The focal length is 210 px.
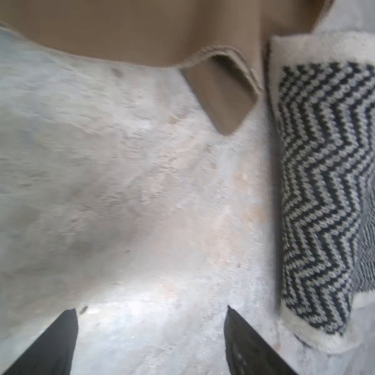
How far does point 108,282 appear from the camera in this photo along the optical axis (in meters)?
0.12

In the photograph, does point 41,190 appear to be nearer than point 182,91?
Yes

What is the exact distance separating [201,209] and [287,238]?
9.0cm

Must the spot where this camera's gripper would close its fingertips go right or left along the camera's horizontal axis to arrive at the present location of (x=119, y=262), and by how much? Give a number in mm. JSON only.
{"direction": "left", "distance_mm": 27}

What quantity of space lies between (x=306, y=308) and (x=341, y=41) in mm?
188

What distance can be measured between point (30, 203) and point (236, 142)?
0.482 feet

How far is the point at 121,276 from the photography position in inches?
4.83

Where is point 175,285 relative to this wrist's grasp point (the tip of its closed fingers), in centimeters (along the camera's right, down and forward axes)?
(0.6, 1.1, 5.1)

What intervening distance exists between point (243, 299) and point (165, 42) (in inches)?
7.27

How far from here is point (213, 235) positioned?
162 millimetres

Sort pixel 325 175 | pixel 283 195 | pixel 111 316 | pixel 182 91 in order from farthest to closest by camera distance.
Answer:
pixel 283 195 → pixel 325 175 → pixel 182 91 → pixel 111 316

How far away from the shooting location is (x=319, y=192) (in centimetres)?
17.7

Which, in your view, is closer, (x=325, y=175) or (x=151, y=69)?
(x=151, y=69)

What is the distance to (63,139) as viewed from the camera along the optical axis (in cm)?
10.5

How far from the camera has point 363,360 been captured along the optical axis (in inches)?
11.76

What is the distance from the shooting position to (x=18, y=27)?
0.09 meters

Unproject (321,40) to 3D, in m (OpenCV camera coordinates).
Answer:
(0.091, -0.096, 0.165)

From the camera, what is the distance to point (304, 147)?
179mm

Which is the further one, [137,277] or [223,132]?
[223,132]

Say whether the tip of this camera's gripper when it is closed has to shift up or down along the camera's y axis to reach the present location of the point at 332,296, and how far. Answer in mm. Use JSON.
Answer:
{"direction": "down", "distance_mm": 28}

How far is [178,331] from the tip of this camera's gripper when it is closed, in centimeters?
6.8

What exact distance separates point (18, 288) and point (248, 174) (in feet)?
0.56

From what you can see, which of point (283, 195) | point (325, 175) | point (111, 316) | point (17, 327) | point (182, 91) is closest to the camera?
point (17, 327)

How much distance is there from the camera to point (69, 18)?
104 millimetres

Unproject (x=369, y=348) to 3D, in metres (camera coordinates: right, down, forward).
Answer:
(0.230, 0.195, 0.306)

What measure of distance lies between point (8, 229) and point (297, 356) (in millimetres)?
269

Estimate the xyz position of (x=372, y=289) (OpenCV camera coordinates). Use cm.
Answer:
(23.3, 12.3, 30.6)
